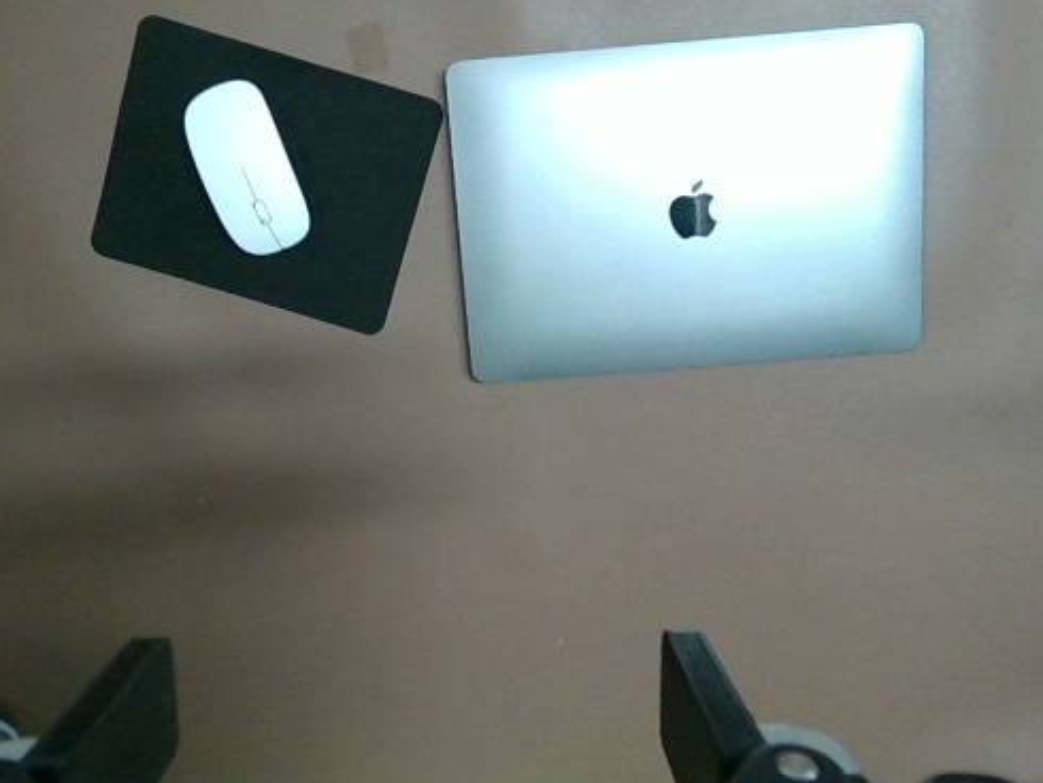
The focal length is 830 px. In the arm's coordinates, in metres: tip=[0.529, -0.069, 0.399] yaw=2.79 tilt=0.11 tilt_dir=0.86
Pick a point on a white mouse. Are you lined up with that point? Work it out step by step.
White mouse: pixel (239, 152)
Spot straight below the gripper: (483, 318)
Error right in the image ~ -0.152 m
Error up in the image ~ 0.113 m
Image right, in the arm's axes = (cos(yaw), sin(yaw)) = (cos(2.79), sin(2.79)) = (-0.939, 0.344)
Image up, in the arm's axes = (-sin(yaw), cos(yaw)) = (-0.344, -0.939)
Move = error right * image right + error up * image up = -0.152 * (-0.939, 0.344) + 0.113 * (-0.344, -0.939) = (0.104, -0.158) m
Goal = tip + move = (0.529, -0.069) + (0.104, -0.158) = (0.633, -0.227) m
Length of the move = sqrt(0.104**2 + (-0.158)**2) = 0.189 m
Lined up (within 0.02 m)? 0.189 >= 0.02, so no
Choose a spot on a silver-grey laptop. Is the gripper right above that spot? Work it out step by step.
Silver-grey laptop: pixel (697, 203)
Spot straight below the gripper: (483, 318)
Error right in the image ~ 0.141 m
Error up in the image ~ 0.074 m
Image right, in the arm's axes = (cos(yaw), sin(yaw)) = (cos(2.79), sin(2.79)) = (-0.939, 0.344)
Image up, in the arm's axes = (-sin(yaw), cos(yaw)) = (-0.344, -0.939)
Move = error right * image right + error up * image up = 0.141 * (-0.939, 0.344) + 0.074 * (-0.344, -0.939) = (-0.158, -0.021) m
Goal = tip + move = (0.529, -0.069) + (-0.158, -0.021) = (0.371, -0.090) m
Length of the move = sqrt((-0.158)**2 + (-0.021)**2) = 0.159 m
Lined up (within 0.02 m)? 0.159 >= 0.02, so no
